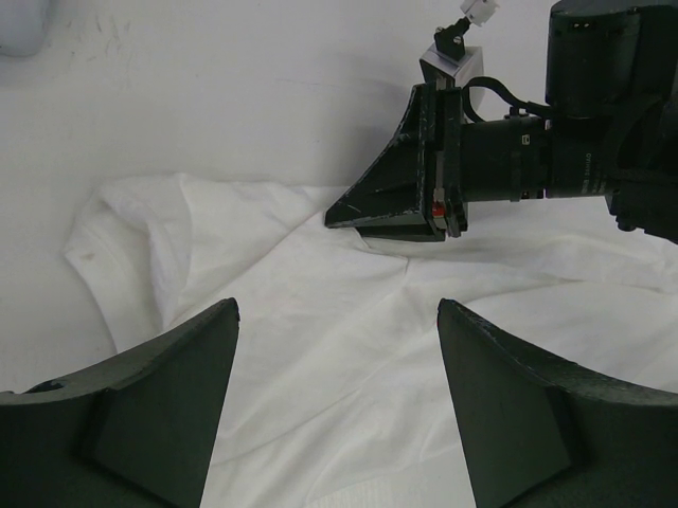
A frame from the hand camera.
Depth-wise, the white t-shirt at (318, 349) or point (591, 174): which comes first?
Answer:
point (591, 174)
Which one is more distant from the lens: point (480, 85) or point (19, 217)?
Answer:
point (480, 85)
Is point (510, 259) nearer to the point the photo was taken from than point (140, 300)? Reply YES or NO.
Answer:
NO
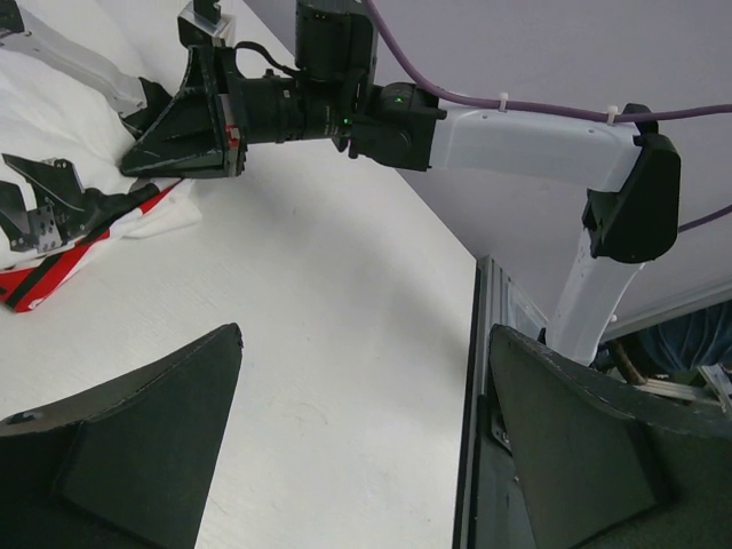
Depth-wise, the shirt at (74, 114) or the black rail at (471, 400): which comes first?
Answer:
shirt
Which one is more distant from the lens: point (239, 285) or point (161, 142)?
Answer:
point (239, 285)
